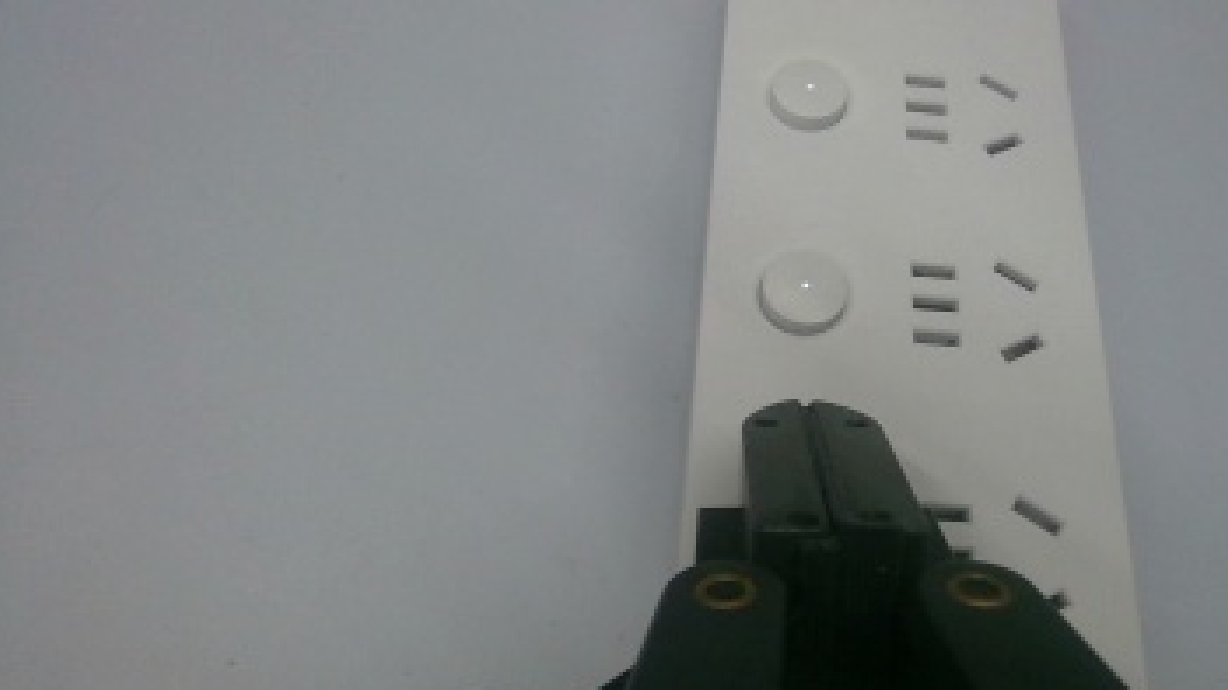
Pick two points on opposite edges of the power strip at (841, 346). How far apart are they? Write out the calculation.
Real size ≈ 6.3 cm
Edges: (701, 346), (1100, 346)
Size in the image = 1100 - 701 = 399 px
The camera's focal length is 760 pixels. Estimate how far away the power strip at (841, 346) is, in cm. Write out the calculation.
Depth = focal length * real size / size in the image = 760 * 6.3 / 399 = 12.0 cm
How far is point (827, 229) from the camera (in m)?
0.126
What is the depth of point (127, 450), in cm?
13.9
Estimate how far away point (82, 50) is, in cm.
17.2
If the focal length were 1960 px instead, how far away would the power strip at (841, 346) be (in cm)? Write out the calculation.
Depth = focal length * real size / size in the image = 1960 * 6.3 / 399 = 30.9 cm
